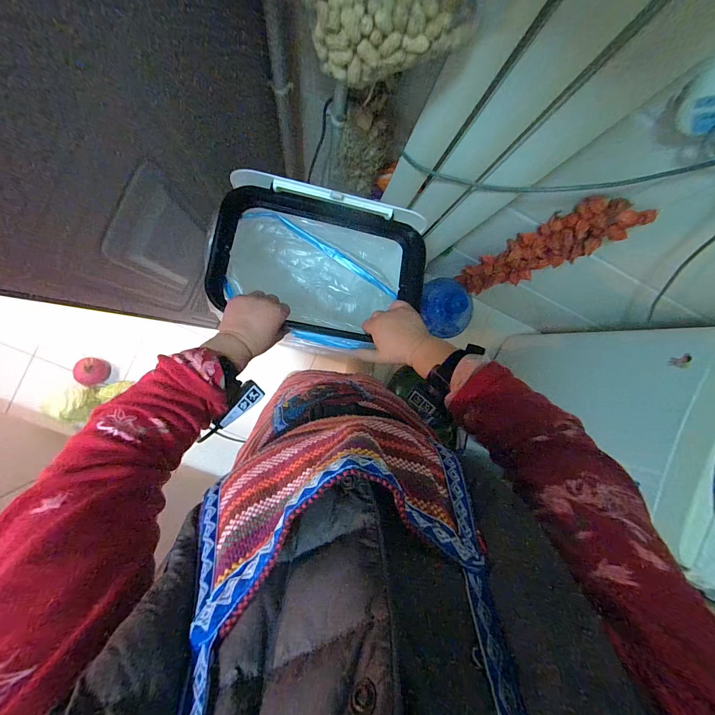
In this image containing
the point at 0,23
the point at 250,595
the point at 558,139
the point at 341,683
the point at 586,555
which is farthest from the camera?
the point at 558,139

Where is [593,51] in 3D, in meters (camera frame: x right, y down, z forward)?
(0.251, -0.325, 0.342)

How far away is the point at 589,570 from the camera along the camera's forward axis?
0.199 m

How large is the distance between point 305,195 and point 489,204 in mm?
386

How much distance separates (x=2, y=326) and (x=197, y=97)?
1328 mm

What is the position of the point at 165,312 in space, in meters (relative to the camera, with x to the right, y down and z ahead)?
(-0.357, -0.084, 0.599)

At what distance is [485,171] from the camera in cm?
57.6

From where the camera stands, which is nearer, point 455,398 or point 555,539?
point 555,539

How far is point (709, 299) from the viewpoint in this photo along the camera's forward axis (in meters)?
0.763

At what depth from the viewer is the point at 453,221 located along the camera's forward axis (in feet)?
2.514

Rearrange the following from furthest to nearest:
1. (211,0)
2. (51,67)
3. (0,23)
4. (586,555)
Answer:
1. (211,0)
2. (51,67)
3. (0,23)
4. (586,555)

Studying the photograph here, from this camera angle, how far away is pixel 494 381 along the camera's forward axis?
0.362m

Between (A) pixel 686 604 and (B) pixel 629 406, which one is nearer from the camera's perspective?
(A) pixel 686 604

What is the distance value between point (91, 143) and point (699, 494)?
1.038 m

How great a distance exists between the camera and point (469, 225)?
0.755 meters

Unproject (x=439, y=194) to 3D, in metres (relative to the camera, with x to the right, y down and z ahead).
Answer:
(0.177, -0.353, 0.695)

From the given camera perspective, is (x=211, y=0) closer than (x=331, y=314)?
Yes

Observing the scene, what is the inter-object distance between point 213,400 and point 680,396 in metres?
0.872

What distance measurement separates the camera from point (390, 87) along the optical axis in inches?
20.16

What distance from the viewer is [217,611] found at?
16.3 cm

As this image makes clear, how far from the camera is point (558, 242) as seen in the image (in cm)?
71.2

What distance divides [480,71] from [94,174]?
47.3cm

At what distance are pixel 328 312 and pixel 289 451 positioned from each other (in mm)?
520
